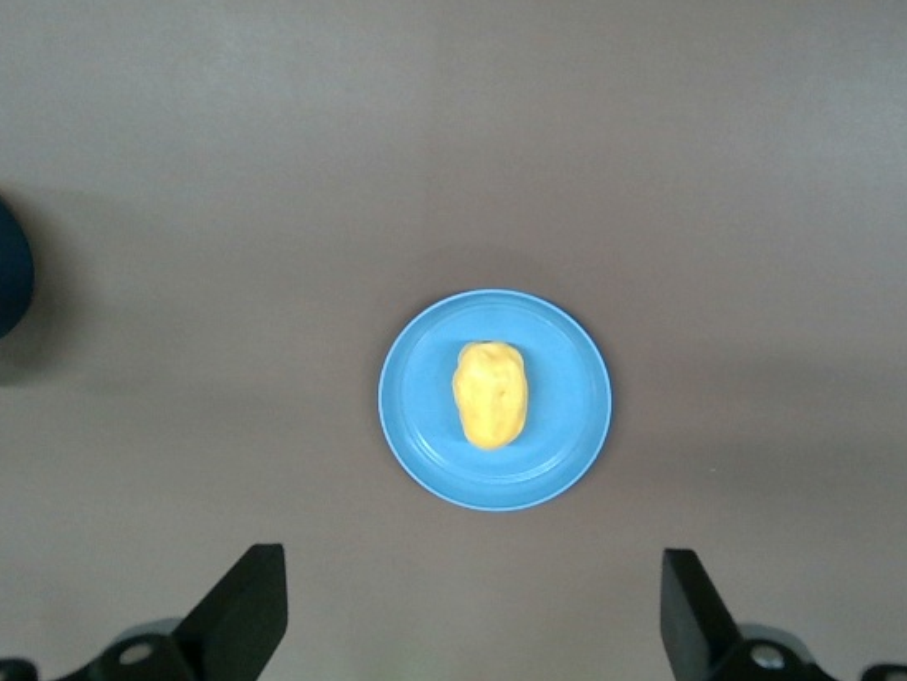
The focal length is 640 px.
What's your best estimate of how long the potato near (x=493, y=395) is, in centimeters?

~8.7 centimeters.

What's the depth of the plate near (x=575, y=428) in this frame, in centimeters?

~56.8 centimeters.

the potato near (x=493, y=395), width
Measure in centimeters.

~5.9 centimeters.

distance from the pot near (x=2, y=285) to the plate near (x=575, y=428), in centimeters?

~49.4 centimeters.

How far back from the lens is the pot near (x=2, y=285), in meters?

~0.521 meters.

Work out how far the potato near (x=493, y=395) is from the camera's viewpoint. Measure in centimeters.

~51.3 centimeters.

